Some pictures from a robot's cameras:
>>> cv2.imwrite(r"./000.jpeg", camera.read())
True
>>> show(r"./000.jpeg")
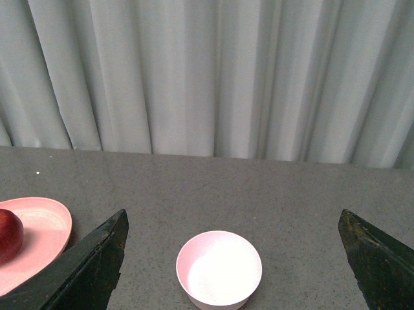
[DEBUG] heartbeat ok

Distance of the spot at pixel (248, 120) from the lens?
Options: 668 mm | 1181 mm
668 mm
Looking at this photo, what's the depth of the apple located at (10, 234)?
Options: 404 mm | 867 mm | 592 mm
404 mm
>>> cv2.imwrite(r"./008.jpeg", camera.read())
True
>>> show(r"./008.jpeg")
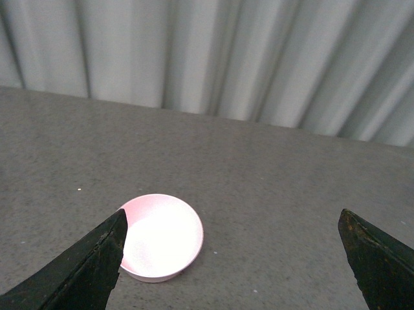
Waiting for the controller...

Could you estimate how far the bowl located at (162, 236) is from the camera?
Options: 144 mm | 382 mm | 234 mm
382 mm
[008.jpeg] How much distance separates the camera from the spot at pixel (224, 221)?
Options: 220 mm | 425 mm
425 mm
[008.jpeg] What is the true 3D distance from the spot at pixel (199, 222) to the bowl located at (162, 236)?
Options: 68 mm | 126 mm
68 mm
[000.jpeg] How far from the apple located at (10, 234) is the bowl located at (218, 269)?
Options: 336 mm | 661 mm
336 mm
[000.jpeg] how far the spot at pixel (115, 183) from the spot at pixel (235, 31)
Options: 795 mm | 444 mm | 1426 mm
444 mm
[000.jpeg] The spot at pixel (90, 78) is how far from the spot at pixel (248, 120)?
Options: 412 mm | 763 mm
412 mm
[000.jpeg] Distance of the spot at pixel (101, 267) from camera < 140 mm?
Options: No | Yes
Yes
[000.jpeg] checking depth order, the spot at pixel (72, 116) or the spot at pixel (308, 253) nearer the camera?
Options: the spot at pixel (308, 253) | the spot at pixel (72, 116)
the spot at pixel (308, 253)
